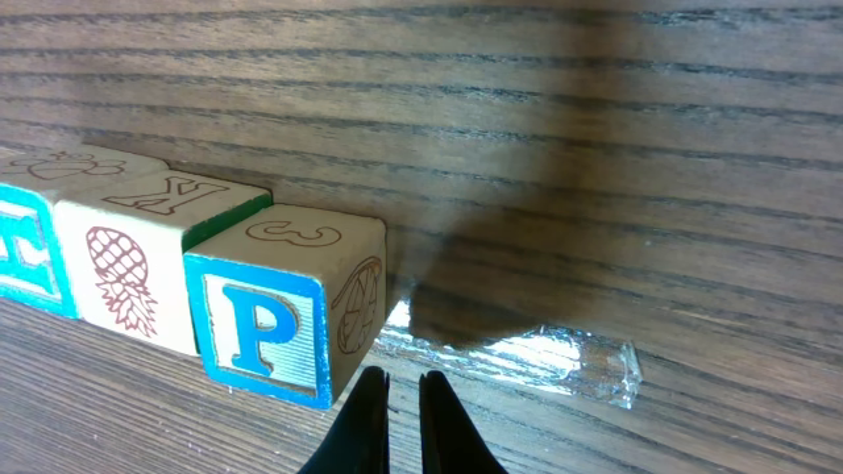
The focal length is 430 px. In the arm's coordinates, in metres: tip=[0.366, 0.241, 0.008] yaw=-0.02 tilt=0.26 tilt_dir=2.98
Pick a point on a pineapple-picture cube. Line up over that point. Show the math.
Pineapple-picture cube: at (125, 269)
Going straight down, the gripper lands at: (432, 350)
Gap right in the image ≈ -0.057 m
Gap up in the image ≈ 0.030 m
Image right, in the arm's axes = (cos(yaw), sin(yaw)) = (cos(-0.02), sin(-0.02)) = (1.000, -0.020)
Image up, in the arm's axes = (-sin(yaw), cos(yaw)) = (0.020, 1.000)
Move = gap right × image right + gap up × image up = -0.057 × (1.000, -0.020) + 0.030 × (0.020, 1.000) = (-0.056, 0.031) m
Target = tip + move = (0.366, 0.241) + (-0.056, 0.031) = (0.310, 0.272) m
Length of the move = √((-0.056)² + 0.031²) = 0.064 m
Lined up before the move (within 0.02 m)? 0.064 ≥ 0.02, so no
